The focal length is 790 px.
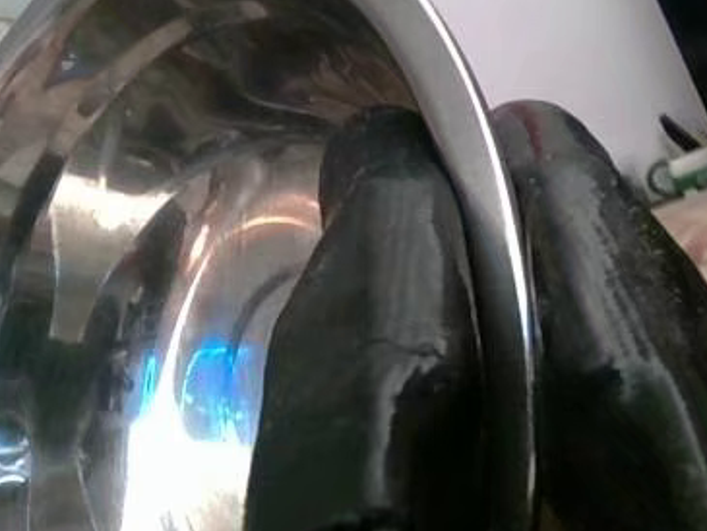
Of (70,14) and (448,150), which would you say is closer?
(448,150)

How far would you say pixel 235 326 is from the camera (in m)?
0.154

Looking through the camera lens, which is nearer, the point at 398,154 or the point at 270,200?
the point at 398,154

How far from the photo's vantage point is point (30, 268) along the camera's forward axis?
0.167 meters

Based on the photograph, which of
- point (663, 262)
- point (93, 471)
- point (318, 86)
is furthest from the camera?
point (93, 471)

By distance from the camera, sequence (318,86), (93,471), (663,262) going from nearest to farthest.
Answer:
(663,262) < (318,86) < (93,471)

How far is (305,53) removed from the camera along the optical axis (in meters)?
0.122

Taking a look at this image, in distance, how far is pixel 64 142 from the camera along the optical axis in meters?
0.156

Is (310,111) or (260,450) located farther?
(310,111)

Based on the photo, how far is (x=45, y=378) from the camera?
0.170 metres

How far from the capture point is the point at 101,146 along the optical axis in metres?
0.156

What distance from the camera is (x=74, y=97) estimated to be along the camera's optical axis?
0.491ft

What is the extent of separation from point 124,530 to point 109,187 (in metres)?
0.067

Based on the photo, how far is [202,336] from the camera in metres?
0.159

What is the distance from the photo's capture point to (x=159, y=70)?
0.142 m

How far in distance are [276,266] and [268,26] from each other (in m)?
0.046

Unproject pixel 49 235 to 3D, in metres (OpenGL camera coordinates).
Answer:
(-0.063, 0.007, -0.166)

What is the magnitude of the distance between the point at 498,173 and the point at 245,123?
85 millimetres

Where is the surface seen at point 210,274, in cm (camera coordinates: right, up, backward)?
(-2.8, -0.1, -15.8)

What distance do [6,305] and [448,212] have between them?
131 millimetres

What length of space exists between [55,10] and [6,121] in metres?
0.027

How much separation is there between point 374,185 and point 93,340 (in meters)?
0.117

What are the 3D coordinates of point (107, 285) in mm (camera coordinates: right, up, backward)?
(-51, -4, -166)
